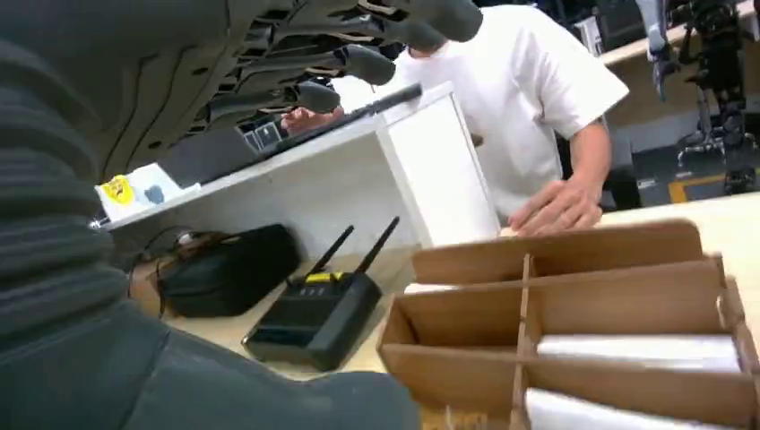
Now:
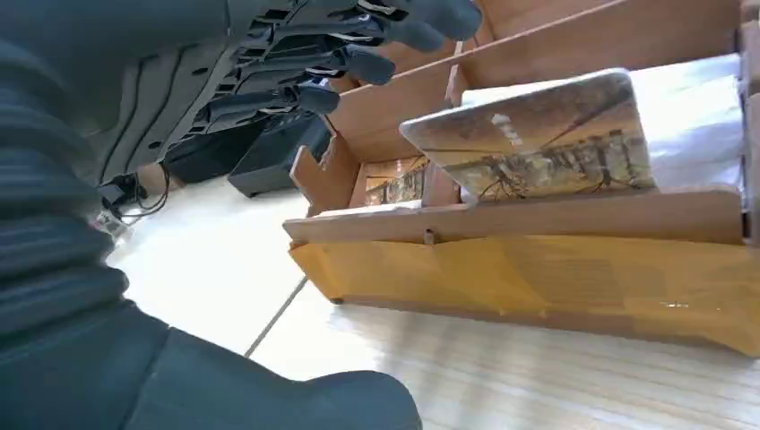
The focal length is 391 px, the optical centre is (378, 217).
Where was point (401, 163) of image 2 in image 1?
[449, 412]
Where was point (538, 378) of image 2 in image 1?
out of view
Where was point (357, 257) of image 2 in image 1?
out of view
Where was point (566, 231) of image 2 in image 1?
out of view
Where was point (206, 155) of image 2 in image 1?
[214, 299]
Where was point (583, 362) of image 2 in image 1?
out of view
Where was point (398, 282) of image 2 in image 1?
out of view
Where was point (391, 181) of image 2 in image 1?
out of view
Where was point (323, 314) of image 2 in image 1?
out of view
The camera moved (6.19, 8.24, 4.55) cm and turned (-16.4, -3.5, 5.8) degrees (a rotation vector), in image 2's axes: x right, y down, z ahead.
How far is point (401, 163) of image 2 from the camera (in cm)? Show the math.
In image 1: (449, 412)
Lens distortion: small
Corrected for the turn = (449, 412) rotated by (16.4, 3.5, -5.8) degrees = (479, 280)
Parallax in y = 280 - 163 = 117 px
Pixels from centre = 280 - 217 = 63 px
Depth = (focal length * move down - pixels from centre * move ahead) / parallax = (391 * 8.24 - 63 * 4.55) / 117 = (3221.84 - 286.65) / 117 = 2935.19 / 117 = 25.1 cm
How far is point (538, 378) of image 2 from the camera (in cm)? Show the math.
In image 1: out of view, so can't triangulate
Estimated depth ~ 15.4 cm
